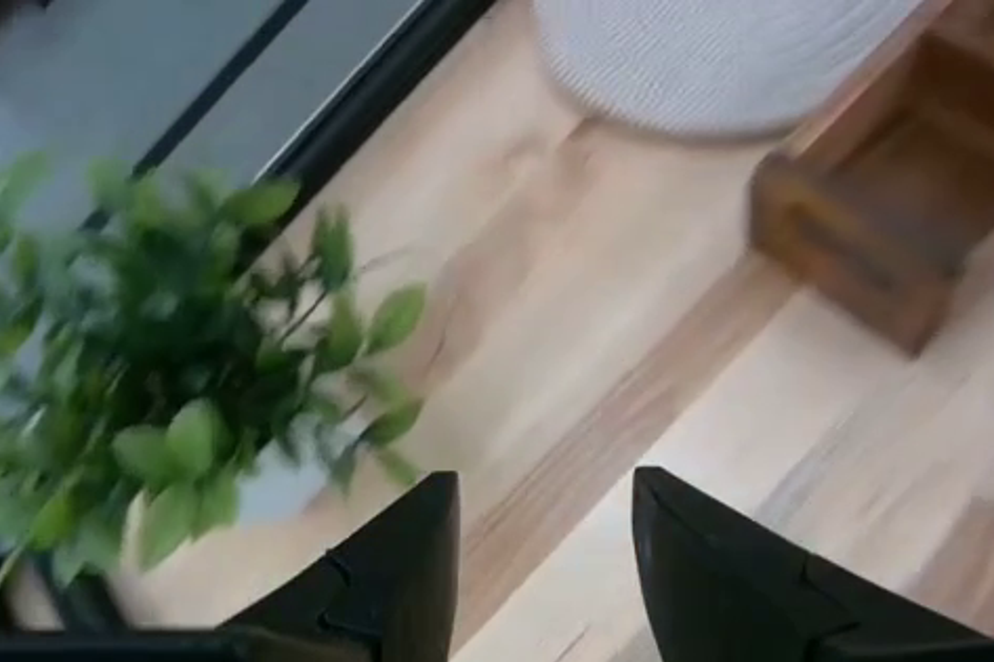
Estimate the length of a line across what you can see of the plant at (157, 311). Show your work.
Physical span ≈ 12.1 cm
Opposite edges: (156, 178), (161, 560)
Span in the image = √((161 − 156)² + (560 − 178)²) = 382 px
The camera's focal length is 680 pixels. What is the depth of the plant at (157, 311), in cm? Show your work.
Depth = focal length × physical span / span in the image = 680 × 12.1 / 382 = 21.5 cm
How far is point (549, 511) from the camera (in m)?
0.276
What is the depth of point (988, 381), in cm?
23.7
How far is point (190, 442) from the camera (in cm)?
19.4
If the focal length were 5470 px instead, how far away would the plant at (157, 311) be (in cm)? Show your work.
Depth = focal length × physical span / span in the image = 5470 × 12.1 / 382 = 173.3 cm
